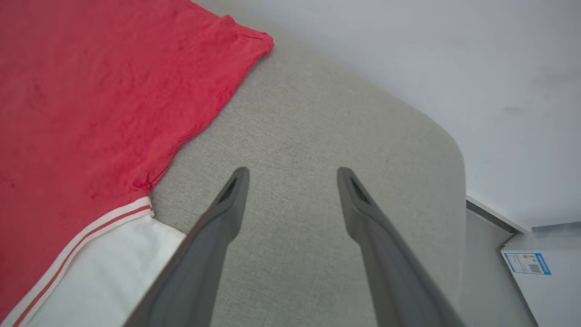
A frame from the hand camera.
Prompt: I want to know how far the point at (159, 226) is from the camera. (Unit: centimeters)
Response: 21.4 centimeters

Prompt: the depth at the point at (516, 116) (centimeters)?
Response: 45.9 centimeters

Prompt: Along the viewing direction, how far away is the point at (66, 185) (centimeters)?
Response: 20.3 centimeters

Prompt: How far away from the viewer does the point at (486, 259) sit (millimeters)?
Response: 731 millimeters

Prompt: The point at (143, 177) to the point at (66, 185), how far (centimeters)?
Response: 6.8 centimeters

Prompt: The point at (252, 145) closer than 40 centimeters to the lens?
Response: Yes

